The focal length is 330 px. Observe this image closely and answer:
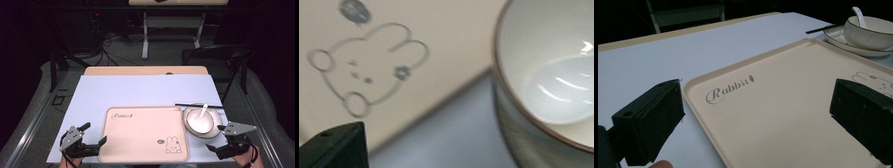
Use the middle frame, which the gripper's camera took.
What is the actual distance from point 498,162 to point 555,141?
0.232 ft

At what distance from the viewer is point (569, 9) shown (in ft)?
0.633

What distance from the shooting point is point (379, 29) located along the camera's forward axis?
0.261 m

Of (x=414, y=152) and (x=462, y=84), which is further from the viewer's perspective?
(x=462, y=84)

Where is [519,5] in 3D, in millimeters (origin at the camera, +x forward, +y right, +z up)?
(177, 40, 42)

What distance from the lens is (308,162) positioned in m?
0.072

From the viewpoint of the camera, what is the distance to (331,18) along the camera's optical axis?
0.269 meters

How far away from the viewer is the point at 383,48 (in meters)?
0.250

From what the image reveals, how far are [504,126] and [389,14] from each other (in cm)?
14.1

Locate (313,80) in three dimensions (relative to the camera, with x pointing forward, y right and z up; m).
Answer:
(0.238, -0.090, 0.002)

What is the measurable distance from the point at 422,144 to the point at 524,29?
94 millimetres

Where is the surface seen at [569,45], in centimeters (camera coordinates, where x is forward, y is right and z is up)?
(20.0, 7.7, 2.4)

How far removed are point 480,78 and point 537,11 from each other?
6.5cm

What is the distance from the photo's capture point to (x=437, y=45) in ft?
0.815

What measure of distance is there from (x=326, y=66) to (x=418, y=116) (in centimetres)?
7.8

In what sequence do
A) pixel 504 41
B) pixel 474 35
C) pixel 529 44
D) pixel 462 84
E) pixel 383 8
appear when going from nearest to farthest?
pixel 504 41 → pixel 529 44 → pixel 462 84 → pixel 474 35 → pixel 383 8

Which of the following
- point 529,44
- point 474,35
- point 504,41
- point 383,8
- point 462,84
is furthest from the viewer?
point 383,8

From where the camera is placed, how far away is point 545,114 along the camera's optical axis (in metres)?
0.180

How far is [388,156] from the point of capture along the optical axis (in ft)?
0.673

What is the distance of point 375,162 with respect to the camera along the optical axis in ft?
0.668

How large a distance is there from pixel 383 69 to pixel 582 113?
139mm

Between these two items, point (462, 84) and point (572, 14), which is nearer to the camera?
point (572, 14)

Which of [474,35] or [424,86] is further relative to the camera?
[474,35]
